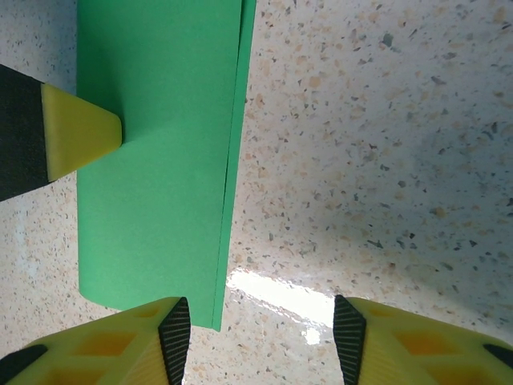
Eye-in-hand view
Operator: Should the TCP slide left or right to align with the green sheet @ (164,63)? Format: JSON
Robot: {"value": "left"}
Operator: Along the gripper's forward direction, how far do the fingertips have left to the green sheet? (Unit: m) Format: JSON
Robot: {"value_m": 0.089}
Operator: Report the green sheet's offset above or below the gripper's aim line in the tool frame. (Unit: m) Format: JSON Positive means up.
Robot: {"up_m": 0.063}
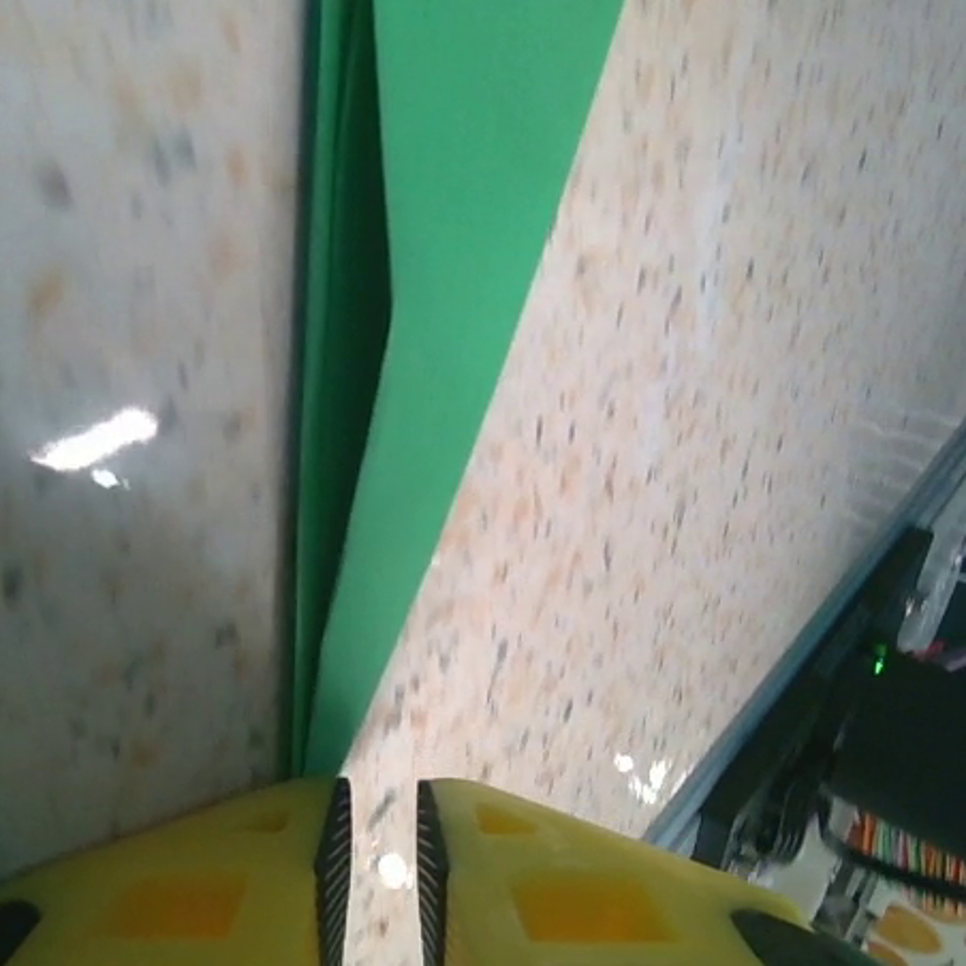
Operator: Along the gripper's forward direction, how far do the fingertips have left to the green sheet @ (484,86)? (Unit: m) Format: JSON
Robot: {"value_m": 0.014}
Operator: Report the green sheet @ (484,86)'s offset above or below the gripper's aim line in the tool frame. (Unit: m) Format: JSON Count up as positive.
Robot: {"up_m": 0.073}
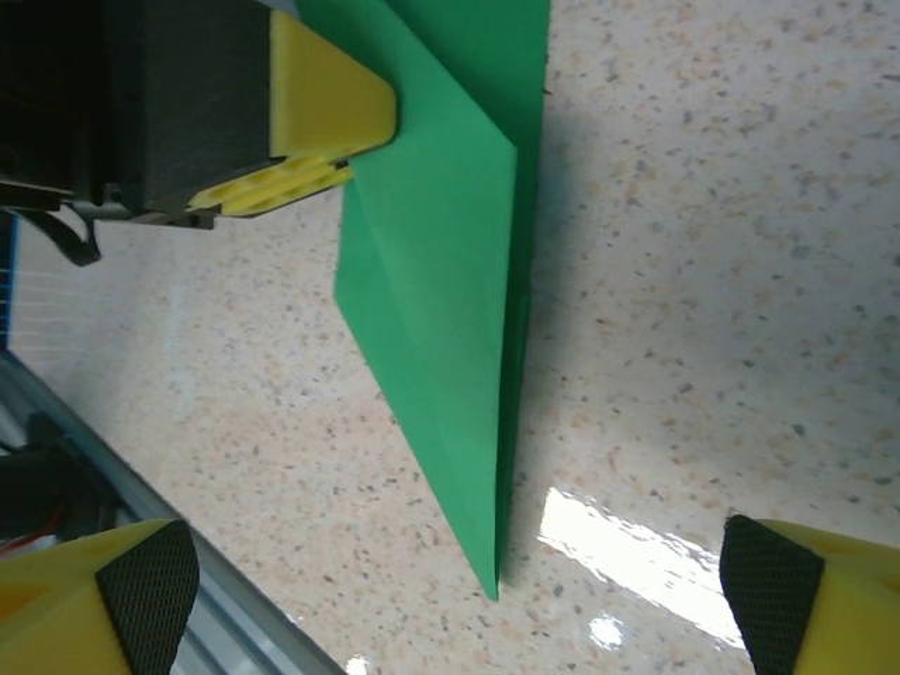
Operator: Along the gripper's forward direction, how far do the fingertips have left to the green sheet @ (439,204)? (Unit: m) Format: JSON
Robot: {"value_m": 0.091}
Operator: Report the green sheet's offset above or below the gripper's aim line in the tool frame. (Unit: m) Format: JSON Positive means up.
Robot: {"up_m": 0.038}
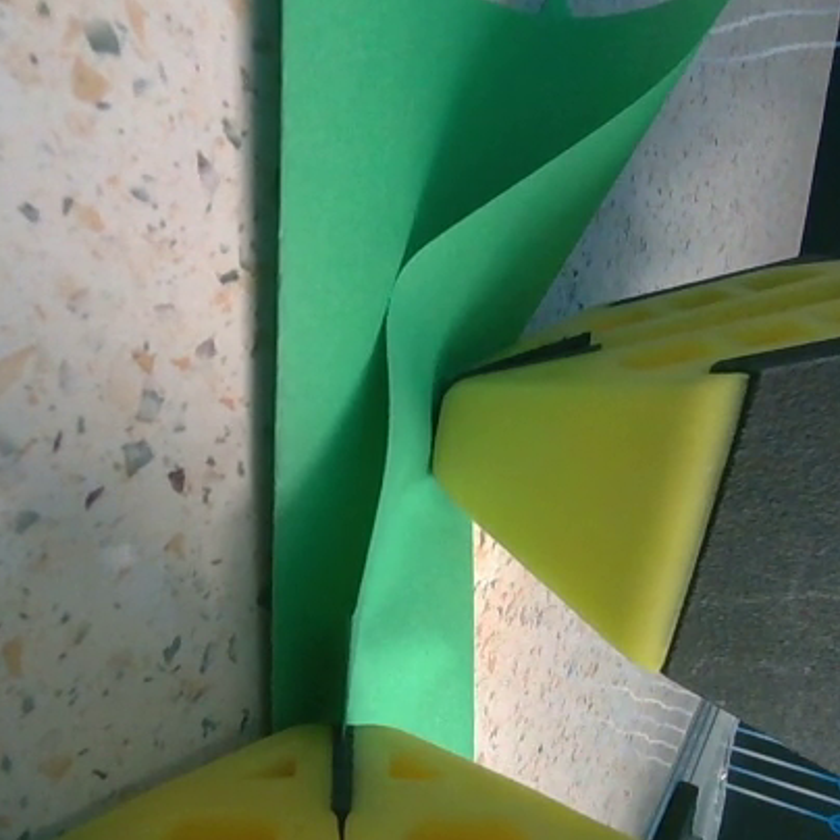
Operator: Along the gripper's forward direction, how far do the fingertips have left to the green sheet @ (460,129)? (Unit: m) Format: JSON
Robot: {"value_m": 0.040}
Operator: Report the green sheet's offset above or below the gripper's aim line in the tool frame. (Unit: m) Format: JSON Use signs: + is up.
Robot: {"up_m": 0.065}
